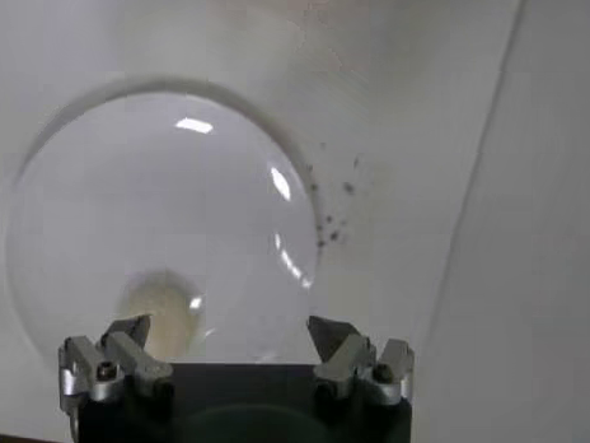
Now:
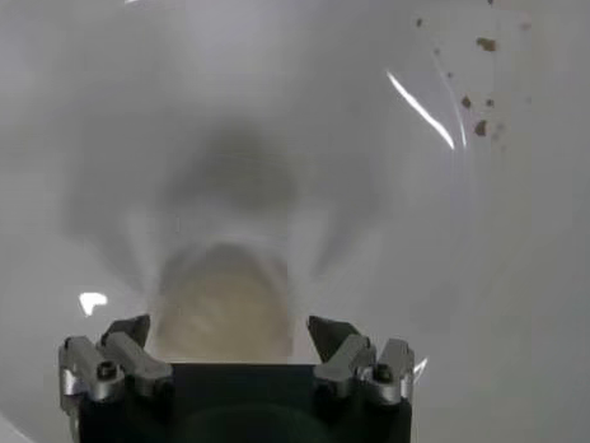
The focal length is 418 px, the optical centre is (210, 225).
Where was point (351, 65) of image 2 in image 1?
[261, 188]
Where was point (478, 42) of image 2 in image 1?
[345, 185]
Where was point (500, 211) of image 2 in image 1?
[335, 286]
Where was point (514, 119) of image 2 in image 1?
[355, 234]
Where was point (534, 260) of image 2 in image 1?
[350, 319]
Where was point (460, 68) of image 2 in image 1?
[330, 198]
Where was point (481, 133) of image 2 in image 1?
[333, 238]
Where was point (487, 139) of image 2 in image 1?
[336, 243]
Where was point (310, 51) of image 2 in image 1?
[240, 175]
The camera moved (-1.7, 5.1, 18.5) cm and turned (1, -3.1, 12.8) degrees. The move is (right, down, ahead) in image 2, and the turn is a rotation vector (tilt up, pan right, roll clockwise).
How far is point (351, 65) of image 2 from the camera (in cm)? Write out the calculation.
In image 1: (261, 188)
Lens distortion: small
Corrected for the turn = (261, 188) rotated by (-1, 3.1, -12.8) degrees = (275, 182)
Disparity in y = 182 - 65 = 117 px
Pixels from centre = 182 - 225 = -43 px
Depth = (focal length · move down - pixels from centre · move ahead) / disparity = (418 · 5.1 - (-43) · 18.5) / 117 = (2131.8 - (-795.5)) / 117 = 2927.3 / 117 = 25.0 cm
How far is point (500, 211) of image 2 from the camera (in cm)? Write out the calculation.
In image 1: (335, 286)
Lens distortion: small
Corrected for the turn = (335, 286) rotated by (-1, 3.1, -12.8) degrees = (372, 262)
Disparity in x = 372 - 500 = -128 px
Pixels from centre = 372 - 210 = 162 px
Depth = (focal length · move right - pixels from centre · move ahead) / disparity = (418 · (-1.7) - 162 · 18.5) / (-128) = (-710.6 - 2997) / (-128) = -3707.6 / (-128) = 29.0 cm
